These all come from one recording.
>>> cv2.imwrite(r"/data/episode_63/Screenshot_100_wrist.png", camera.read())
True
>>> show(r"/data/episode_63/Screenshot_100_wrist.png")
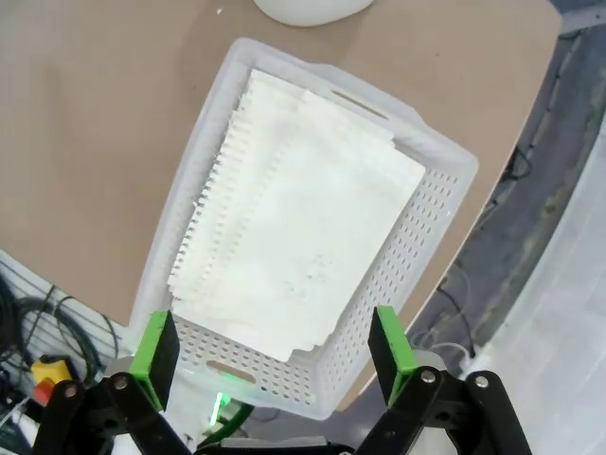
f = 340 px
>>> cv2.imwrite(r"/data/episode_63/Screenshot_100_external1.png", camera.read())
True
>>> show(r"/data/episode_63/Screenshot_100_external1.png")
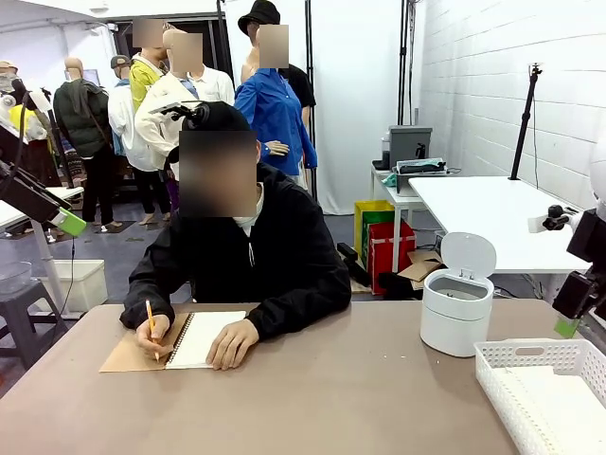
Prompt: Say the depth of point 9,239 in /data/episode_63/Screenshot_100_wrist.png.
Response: 32.4 cm

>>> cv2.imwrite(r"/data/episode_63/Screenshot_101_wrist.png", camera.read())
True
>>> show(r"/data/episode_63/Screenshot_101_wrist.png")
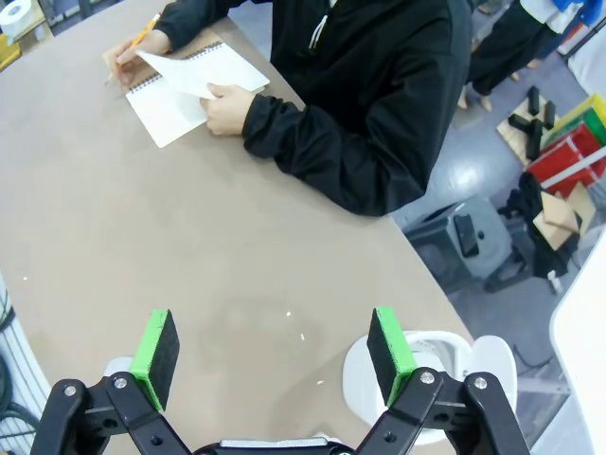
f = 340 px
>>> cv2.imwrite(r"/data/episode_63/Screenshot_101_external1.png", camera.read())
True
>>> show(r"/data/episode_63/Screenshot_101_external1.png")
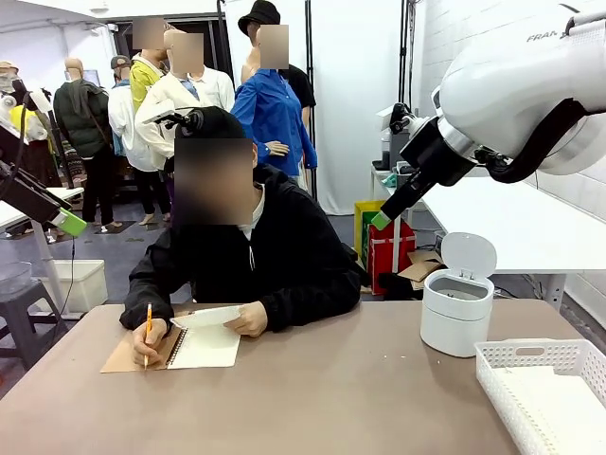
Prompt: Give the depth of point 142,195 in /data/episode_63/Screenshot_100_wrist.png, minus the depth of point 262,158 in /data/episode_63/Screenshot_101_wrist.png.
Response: -17.4 cm

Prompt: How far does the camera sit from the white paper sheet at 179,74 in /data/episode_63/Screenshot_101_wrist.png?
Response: 48.3 cm

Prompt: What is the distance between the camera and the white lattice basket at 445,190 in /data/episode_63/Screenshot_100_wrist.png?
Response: 28.1 cm

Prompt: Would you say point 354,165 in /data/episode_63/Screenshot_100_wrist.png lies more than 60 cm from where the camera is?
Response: no

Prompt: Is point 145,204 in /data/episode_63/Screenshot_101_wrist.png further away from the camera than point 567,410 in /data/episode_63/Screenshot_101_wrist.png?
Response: no

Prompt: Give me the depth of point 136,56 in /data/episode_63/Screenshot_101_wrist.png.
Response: 48.2 cm

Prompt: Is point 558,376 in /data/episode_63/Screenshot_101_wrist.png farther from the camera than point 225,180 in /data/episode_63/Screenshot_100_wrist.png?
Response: yes

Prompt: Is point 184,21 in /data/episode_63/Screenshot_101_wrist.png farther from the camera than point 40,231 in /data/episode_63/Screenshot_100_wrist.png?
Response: yes

